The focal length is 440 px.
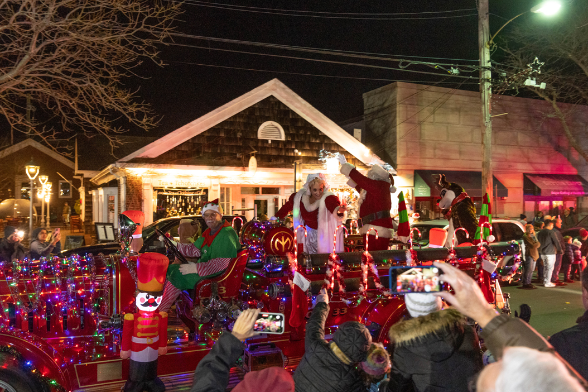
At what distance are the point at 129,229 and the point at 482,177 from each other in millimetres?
11343

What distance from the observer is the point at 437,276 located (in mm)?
1830

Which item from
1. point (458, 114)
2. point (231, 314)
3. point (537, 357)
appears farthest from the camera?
point (458, 114)

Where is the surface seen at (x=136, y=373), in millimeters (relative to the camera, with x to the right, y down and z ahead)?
(-1289, 1452, 3623)

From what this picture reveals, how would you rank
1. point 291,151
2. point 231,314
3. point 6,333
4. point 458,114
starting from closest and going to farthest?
point 6,333 < point 231,314 < point 291,151 < point 458,114

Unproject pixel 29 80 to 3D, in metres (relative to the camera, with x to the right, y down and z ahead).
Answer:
(-5.19, -2.28, 8.69)

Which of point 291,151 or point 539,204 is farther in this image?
point 539,204

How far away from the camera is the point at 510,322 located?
158 cm

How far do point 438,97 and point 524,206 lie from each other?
24.2 feet

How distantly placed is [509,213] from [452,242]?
19.0 m

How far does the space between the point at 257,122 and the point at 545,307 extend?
1144 cm

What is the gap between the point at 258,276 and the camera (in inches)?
189

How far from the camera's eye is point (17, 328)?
3.70m

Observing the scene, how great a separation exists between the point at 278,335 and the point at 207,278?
2.94 ft

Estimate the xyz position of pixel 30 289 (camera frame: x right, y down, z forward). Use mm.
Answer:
(-2228, 791, 3754)

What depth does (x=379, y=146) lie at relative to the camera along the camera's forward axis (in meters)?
20.4

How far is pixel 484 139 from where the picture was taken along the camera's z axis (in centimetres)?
1294

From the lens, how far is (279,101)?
1712 centimetres

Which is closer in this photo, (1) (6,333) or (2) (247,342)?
(1) (6,333)

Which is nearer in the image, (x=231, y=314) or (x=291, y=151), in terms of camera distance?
(x=231, y=314)

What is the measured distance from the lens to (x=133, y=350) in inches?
143

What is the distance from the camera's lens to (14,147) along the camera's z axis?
1205 inches

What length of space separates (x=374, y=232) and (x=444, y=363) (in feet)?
9.69
